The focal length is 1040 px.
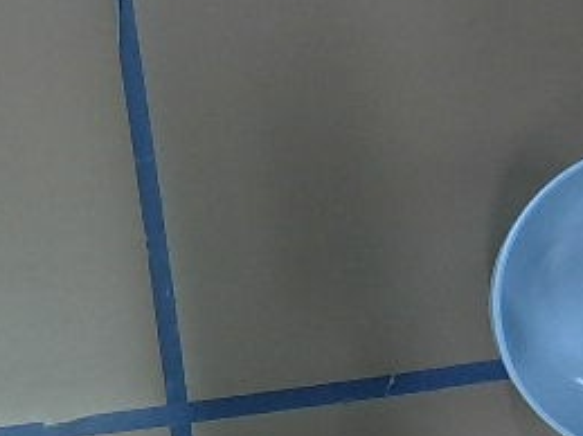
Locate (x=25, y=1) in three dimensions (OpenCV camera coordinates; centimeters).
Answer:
(-12.3, -10.1, 48.2)

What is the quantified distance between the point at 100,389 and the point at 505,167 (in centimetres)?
21.5

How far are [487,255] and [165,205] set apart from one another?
151 millimetres

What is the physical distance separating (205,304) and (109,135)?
0.297 feet

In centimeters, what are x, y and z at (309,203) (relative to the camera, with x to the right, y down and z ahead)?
(0.8, -0.7, 49.4)

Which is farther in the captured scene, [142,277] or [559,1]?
[559,1]

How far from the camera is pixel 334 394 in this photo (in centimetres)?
49.0

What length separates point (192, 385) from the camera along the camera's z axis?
48.2 centimetres

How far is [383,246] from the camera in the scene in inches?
19.60

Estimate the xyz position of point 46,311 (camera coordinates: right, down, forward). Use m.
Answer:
(-0.114, 0.043, 0.475)

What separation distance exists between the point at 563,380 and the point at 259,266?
147mm

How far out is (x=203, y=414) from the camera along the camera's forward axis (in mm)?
482

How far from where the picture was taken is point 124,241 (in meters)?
0.482

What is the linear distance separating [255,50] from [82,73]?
0.266 feet

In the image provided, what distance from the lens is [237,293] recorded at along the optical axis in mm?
487

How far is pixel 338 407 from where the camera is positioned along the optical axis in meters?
0.490

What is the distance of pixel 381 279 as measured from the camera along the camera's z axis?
497mm

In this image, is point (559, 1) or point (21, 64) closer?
point (21, 64)

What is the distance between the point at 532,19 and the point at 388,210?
11.0 centimetres

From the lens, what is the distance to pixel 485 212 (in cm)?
50.6
